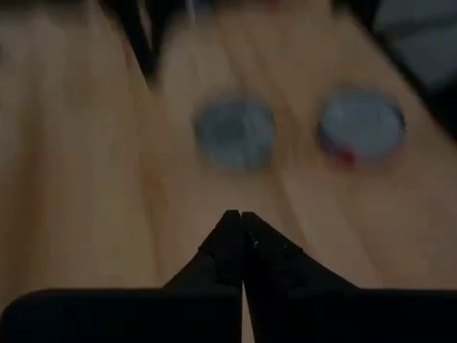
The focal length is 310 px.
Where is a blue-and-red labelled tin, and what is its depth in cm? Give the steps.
Location: (362, 124)
Edge pixels: (316, 127), (406, 127)
Size in pixels = 406 - 316 = 90 px
Actual size ~ 8.8 cm
Distance = focal length * actual size / size in pixels = 310 * 8.8 / 90 = 30.3 cm
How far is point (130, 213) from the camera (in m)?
0.312
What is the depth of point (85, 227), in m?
0.307
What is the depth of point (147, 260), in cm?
28.7
